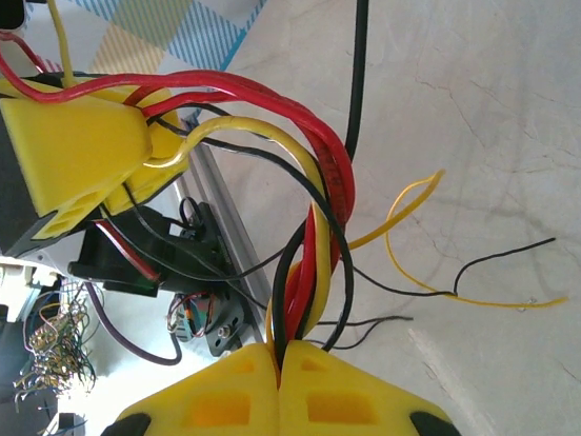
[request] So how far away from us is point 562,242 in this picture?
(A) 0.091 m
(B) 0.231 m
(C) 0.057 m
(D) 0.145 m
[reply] (B) 0.231 m
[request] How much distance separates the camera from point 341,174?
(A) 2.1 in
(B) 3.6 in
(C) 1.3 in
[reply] (B) 3.6 in
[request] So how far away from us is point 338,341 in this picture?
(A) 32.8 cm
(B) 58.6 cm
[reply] (A) 32.8 cm
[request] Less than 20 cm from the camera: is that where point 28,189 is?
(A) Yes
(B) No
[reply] (A) Yes
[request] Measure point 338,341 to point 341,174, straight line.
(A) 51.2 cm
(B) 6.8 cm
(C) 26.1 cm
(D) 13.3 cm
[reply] (C) 26.1 cm
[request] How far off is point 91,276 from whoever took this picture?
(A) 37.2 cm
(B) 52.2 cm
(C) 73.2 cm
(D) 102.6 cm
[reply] (A) 37.2 cm
